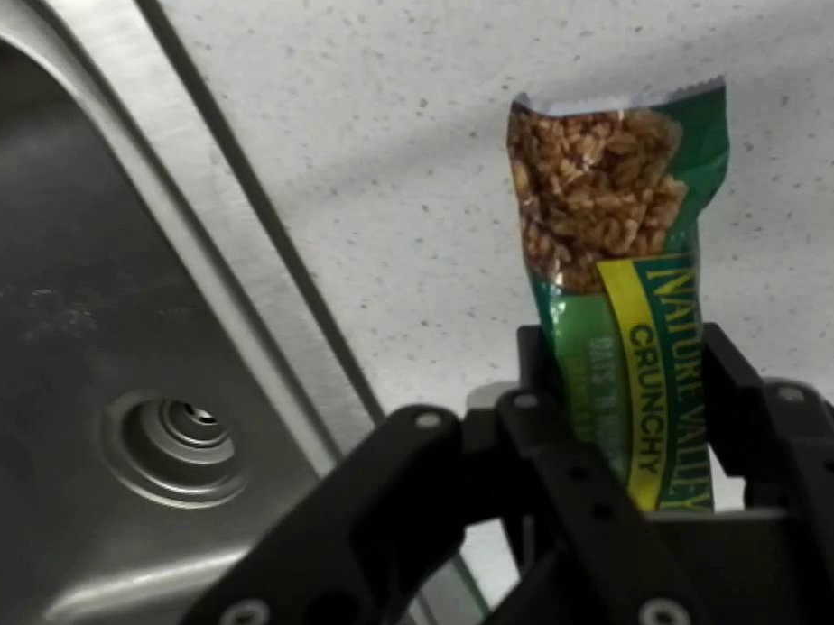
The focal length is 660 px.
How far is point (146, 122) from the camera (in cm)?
25.1
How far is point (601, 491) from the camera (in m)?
0.09
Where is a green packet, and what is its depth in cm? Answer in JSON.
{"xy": [620, 159], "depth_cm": 13.9}
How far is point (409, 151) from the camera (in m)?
0.26
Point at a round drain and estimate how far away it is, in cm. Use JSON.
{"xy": [171, 452], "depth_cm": 52.1}
